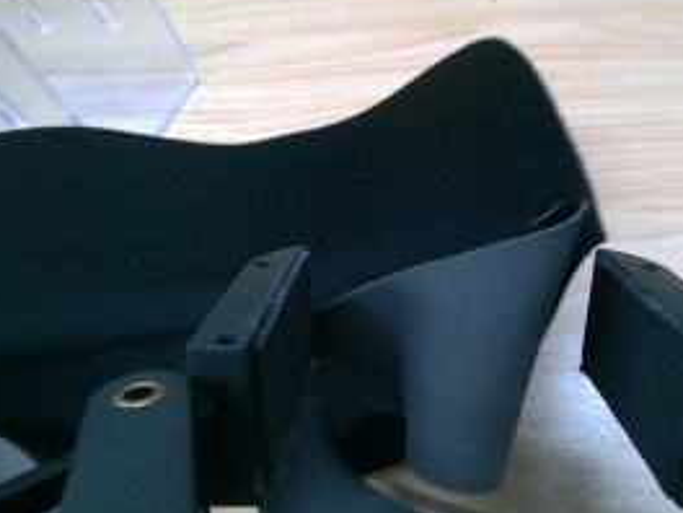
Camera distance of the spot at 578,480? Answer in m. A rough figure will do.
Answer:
0.12 m
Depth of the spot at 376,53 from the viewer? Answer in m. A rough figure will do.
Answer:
0.24 m
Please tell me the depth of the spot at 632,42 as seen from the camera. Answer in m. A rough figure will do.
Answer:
0.20 m
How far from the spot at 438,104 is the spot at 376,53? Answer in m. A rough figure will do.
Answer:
0.06 m
